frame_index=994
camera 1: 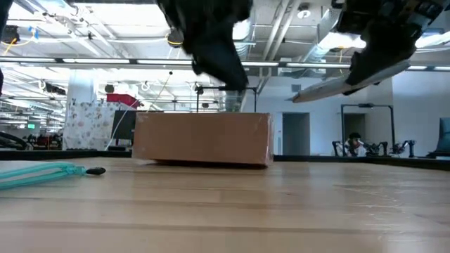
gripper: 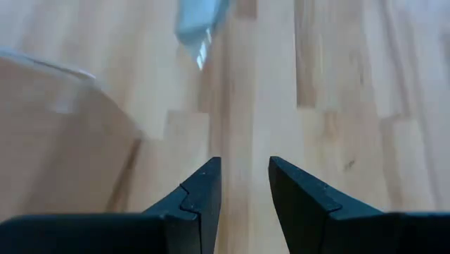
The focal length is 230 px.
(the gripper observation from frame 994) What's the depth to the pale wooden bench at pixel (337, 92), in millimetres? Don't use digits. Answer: two hundred forty-seven millimetres
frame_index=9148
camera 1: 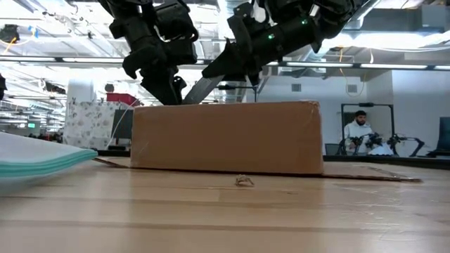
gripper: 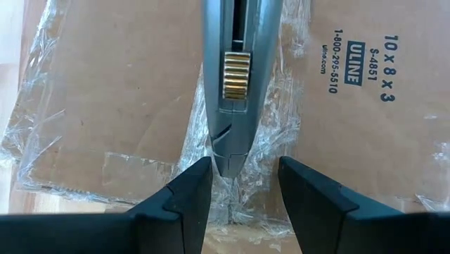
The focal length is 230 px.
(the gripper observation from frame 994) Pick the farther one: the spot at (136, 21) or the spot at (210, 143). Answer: the spot at (136, 21)
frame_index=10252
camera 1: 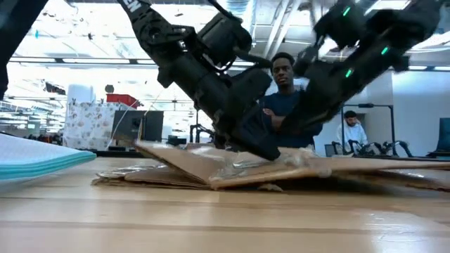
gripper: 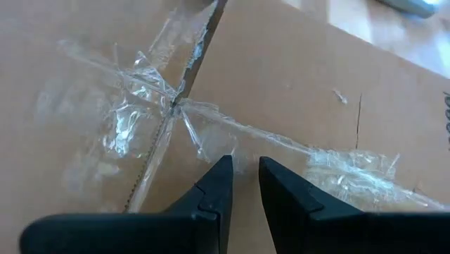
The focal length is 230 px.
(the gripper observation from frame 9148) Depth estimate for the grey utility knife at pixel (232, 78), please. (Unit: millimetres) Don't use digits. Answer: seventy-eight millimetres
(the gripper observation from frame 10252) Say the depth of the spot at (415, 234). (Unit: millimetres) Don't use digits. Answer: thirty-six millimetres
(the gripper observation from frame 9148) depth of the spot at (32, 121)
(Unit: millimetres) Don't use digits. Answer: one hundred thirty-two millimetres
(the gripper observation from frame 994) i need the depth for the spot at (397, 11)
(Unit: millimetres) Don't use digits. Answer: two hundred eighty-six millimetres
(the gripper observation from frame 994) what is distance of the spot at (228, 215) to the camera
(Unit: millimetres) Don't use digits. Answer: two hundred five millimetres
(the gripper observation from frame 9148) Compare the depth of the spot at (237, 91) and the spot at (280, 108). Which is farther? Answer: the spot at (280, 108)
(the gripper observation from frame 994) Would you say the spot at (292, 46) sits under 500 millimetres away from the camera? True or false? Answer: true
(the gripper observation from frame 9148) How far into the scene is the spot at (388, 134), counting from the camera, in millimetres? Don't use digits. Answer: one hundred twenty millimetres
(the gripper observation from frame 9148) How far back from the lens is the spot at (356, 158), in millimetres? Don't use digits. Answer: one hundred seventeen millimetres
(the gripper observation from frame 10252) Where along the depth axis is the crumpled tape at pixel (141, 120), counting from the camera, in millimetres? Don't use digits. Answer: one hundred seventeen millimetres
